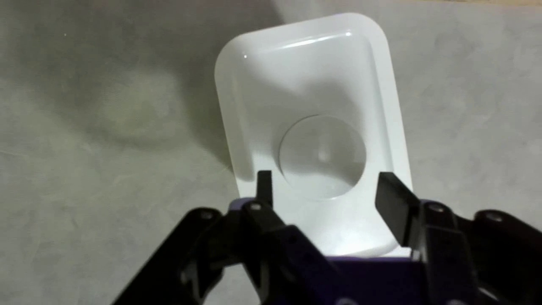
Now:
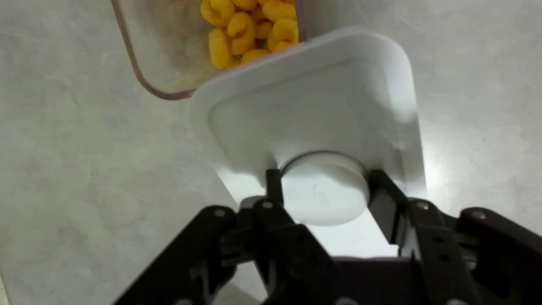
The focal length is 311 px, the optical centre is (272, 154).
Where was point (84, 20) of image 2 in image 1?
[102, 146]
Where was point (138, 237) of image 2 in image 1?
out of view
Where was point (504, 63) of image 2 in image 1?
[464, 196]
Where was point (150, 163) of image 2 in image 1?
hidden
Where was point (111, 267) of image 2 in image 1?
out of view
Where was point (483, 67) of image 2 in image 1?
[451, 199]
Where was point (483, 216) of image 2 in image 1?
on the gripper
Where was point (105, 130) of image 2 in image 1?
[106, 254]
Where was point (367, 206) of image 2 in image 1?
moved
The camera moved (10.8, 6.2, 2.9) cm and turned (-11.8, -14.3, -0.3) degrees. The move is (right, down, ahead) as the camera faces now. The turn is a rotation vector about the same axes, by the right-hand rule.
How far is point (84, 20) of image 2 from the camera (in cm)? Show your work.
Same point in image 1: (102, 146)
Lens distortion: small
Corrected for the turn = (102, 146) rotated by (11.8, 14.3, 0.3) degrees = (190, 84)
Shift in x = 190 - 84 = 106 px
Pixels from centre = 190 - 272 = -82 px
Depth = (focal length × move right - pixels from centre × move ahead) / shift = (311 × 10.8 - (-82) × 2.9) / 106 = (3358.8 - (-237.8)) / 106 = 3596.6 / 106 = 33.9 cm
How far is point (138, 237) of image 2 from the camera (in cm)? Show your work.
Same point in image 1: out of view, so can't triangulate
Estimated depth ≈ 41.6 cm
